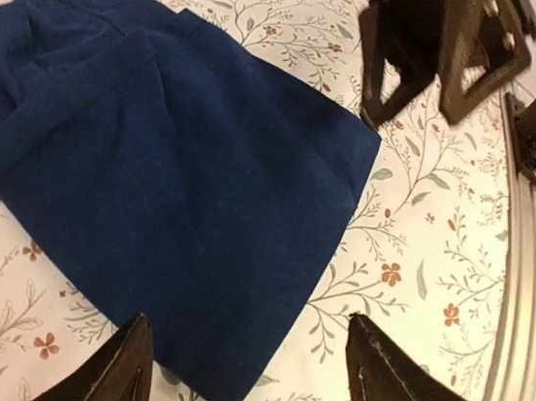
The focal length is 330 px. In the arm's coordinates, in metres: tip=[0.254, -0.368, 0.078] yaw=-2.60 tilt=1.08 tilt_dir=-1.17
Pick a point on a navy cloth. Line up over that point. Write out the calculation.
Navy cloth: pixel (186, 179)
Where the gripper would land: (215, 344)
Error right in the picture ≈ -0.023 m
Error up in the picture ≈ 0.091 m
Picture right, in the arm's axes = (cos(yaw), sin(yaw)) = (cos(-2.60), sin(-2.60)) = (-0.857, -0.516)
Picture up, in the arm's axes = (-sin(yaw), cos(yaw)) = (0.516, -0.857)
Move = error right * picture right + error up * picture up = -0.023 * (-0.857, -0.516) + 0.091 * (0.516, -0.857) = (0.067, -0.066) m
Goal = tip + move = (0.254, -0.368) + (0.067, -0.066) = (0.321, -0.434) m
Distance to move = sqrt(0.067^2 + (-0.066)^2) = 0.094 m
Lined up before the move (within 0.02 m)? 0.094 >= 0.02, so no
